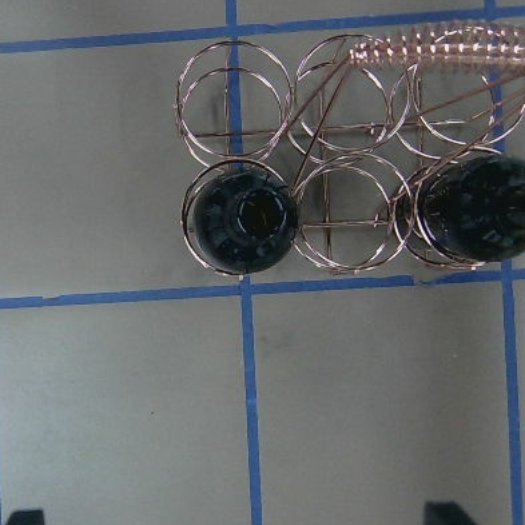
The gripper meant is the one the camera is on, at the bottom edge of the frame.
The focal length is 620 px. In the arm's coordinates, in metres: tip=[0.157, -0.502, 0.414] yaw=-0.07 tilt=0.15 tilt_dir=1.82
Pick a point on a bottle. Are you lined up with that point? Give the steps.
Bottle: at (492, 205)
Where the gripper would land: (221, 375)
Error right in the picture: about 0.174 m
Error up in the picture: about 0.122 m
Picture right, in the arm's axes = (cos(yaw), sin(yaw)) = (cos(-0.07), sin(-0.07)) = (0.998, -0.070)
Picture up, in the arm's axes = (-sin(yaw), cos(yaw)) = (0.070, 0.998)
Move = error right * picture right + error up * picture up = 0.174 * (0.998, -0.070) + 0.122 * (0.070, 0.998) = (0.182, 0.110) m
Target = tip + move = (0.157, -0.502) + (0.182, 0.110) = (0.339, -0.392) m
Length of the move = sqrt(0.182^2 + 0.110^2) = 0.213 m
Lined up (within 0.02 m)? 0.213 >= 0.02, so no
